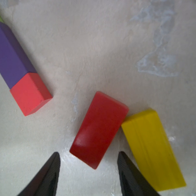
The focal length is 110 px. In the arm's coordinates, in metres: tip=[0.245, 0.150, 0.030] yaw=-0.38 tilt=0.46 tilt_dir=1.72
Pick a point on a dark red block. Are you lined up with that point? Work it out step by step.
Dark red block: at (99, 129)
Going straight down, the gripper lands at: (90, 156)
Error right in the picture ≈ 0.008 m
Error up in the picture ≈ 0.025 m
Picture right, in the arm's axes = (cos(yaw), sin(yaw)) = (cos(-0.38), sin(-0.38)) = (0.929, -0.371)
Picture up, in the arm's axes = (-sin(yaw), cos(yaw)) = (0.371, 0.929)
Move = error right * picture right + error up * picture up = 0.008 * (0.929, -0.371) + 0.025 * (0.371, 0.929) = (0.017, 0.020) m
New position = tip + move = (0.245, 0.150) + (0.017, 0.020) = (0.262, 0.170) m
Distance to move = sqrt(0.017^2 + 0.020^2) = 0.026 m
Lined up (within 0.02 m)? 0.026 >= 0.02, so no
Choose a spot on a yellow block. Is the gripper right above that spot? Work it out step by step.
Yellow block: at (152, 149)
Going straight down, the gripper lands at: (90, 156)
Error right in the picture ≈ 0.051 m
Error up in the picture ≈ 0.012 m
Picture right, in the arm's axes = (cos(yaw), sin(yaw)) = (cos(-0.38), sin(-0.38)) = (0.929, -0.371)
Picture up, in the arm's axes = (-sin(yaw), cos(yaw)) = (0.371, 0.929)
Move = error right * picture right + error up * picture up = 0.051 * (0.929, -0.371) + 0.012 * (0.371, 0.929) = (0.052, -0.008) m
New position = tip + move = (0.245, 0.150) + (0.052, -0.008) = (0.297, 0.142) m
Distance to move = sqrt(0.052^2 + (-0.008)^2) = 0.053 m
Lined up (within 0.02 m)? 0.053 >= 0.02, so no
